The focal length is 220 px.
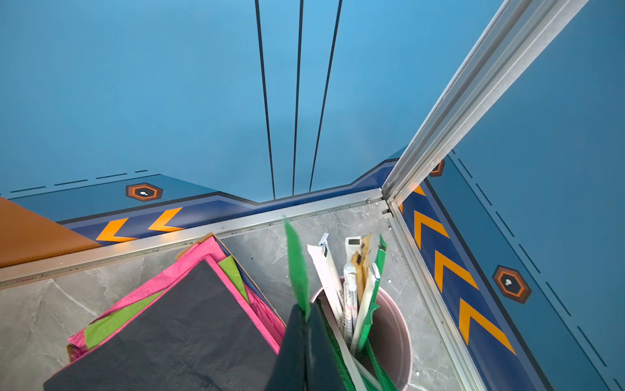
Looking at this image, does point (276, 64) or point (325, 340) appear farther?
point (276, 64)

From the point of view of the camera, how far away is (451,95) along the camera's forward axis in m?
0.306

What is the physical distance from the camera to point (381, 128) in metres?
0.344

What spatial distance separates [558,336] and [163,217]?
0.572 m

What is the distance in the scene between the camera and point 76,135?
225 mm

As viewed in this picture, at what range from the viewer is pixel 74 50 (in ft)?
0.556

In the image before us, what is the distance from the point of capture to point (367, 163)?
41.7 cm

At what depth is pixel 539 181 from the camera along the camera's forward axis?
0.252 metres

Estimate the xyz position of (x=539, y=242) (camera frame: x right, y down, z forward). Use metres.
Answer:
(0.281, 0.060, 0.262)

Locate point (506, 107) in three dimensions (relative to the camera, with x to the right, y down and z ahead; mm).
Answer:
(250, -94, 271)

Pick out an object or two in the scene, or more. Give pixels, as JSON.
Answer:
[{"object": "thin green strip", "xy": [297, 267]}]

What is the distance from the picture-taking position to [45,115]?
0.661 feet

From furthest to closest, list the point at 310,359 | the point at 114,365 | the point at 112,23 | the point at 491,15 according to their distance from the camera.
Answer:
the point at 114,365 → the point at 491,15 → the point at 112,23 → the point at 310,359

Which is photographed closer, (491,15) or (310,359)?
(310,359)

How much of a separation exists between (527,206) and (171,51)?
0.415m

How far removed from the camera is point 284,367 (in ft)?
0.204

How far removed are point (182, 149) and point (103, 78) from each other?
0.325 feet

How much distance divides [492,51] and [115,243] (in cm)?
63.7
